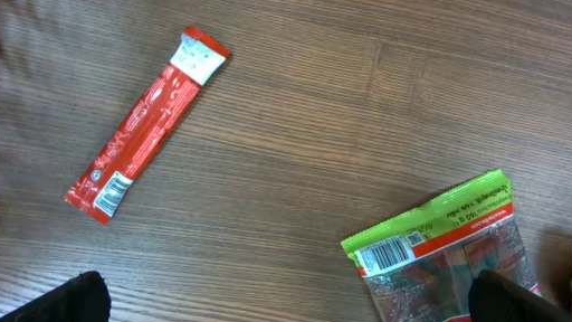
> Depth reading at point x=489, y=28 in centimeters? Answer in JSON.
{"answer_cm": 27.6}
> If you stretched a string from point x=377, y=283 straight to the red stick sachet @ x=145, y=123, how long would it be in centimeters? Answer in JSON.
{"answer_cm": 20.8}
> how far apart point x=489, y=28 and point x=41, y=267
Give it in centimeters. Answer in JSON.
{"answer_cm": 38.1}
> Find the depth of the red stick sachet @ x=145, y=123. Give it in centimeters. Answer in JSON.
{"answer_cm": 24.9}
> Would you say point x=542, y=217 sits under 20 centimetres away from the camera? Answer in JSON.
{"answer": false}
